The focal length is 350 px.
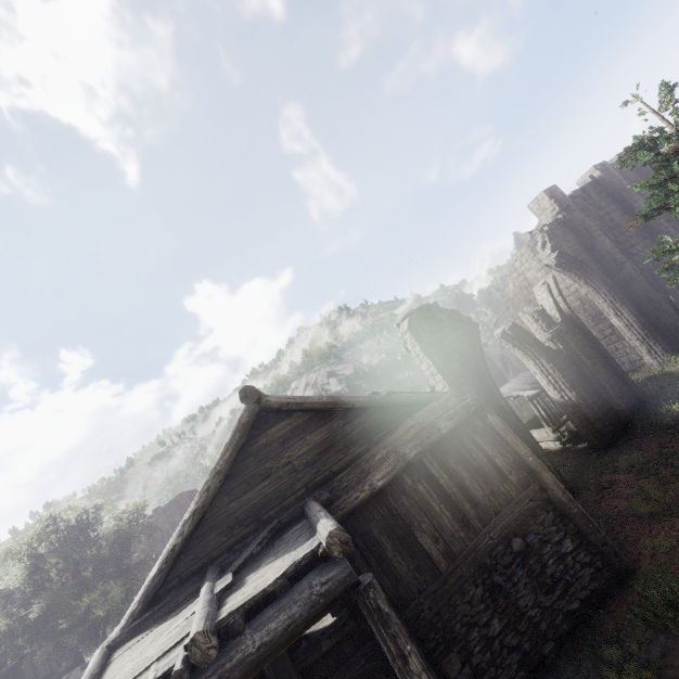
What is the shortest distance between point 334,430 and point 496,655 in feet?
18.0

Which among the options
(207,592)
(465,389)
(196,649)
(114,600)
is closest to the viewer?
(196,649)

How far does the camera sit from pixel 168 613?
6492 millimetres

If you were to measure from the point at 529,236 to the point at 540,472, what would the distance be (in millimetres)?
18765

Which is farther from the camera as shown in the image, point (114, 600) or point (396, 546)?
point (114, 600)

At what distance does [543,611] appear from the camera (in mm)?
7336

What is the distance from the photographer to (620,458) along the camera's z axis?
12.5 metres

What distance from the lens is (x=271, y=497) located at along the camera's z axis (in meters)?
7.61

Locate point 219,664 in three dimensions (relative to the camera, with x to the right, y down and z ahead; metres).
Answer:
(-1.66, 4.50, 4.74)

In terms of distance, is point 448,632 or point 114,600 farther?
point 114,600

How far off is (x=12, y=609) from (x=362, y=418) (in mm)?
22726

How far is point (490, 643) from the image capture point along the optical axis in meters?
7.00

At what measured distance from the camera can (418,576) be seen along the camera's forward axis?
7301mm

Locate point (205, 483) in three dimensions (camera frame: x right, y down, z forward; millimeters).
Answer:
(-2841, 3067, 7319)

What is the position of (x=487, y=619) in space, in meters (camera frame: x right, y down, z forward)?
(3.07, 5.84, 7.15)

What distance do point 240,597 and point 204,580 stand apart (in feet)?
5.09

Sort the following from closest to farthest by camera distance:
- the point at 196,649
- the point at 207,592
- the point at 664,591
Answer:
1. the point at 196,649
2. the point at 207,592
3. the point at 664,591

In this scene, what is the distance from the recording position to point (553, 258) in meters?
18.4

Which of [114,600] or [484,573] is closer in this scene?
[484,573]

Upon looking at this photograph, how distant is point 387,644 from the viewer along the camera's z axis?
502 cm

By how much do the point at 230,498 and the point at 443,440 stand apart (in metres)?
5.09

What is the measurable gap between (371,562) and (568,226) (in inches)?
818

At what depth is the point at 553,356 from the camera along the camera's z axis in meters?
14.6
